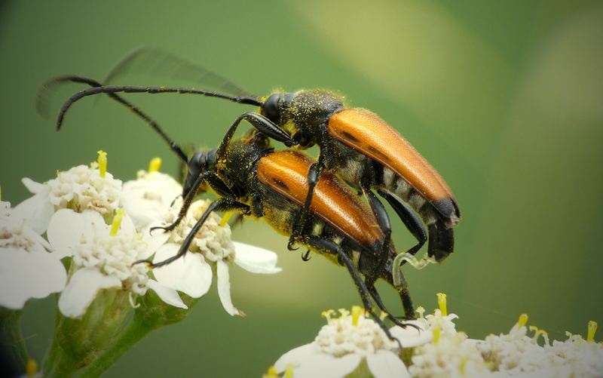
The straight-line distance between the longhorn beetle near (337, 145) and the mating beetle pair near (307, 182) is 0.2 cm.
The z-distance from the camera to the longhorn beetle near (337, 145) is 3.3 cm.
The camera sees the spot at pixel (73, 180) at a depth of 3.1 cm.
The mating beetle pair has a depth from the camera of 3.2 cm.
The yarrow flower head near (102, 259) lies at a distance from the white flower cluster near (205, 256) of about 0.5 cm.
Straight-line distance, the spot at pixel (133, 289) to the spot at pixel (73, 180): 0.5 cm.
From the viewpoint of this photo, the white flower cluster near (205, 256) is 3.2 cm away.
